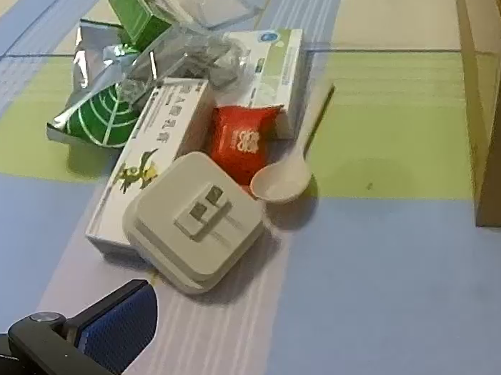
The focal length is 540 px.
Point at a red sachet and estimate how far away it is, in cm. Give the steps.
Location: (240, 128)
Edges: (212, 141), (267, 147)
Size in the image = √((267 - 212)² + (147 - 141)²) = 55 px
Real size ≈ 3.6 cm
Depth = focal length × real size / size in the image = 540 × 3.6 / 55 = 35.3 cm
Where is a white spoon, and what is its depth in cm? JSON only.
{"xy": [284, 180], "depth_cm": 33.8}
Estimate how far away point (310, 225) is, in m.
0.324
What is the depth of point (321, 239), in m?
0.315
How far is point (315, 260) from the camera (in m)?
0.305
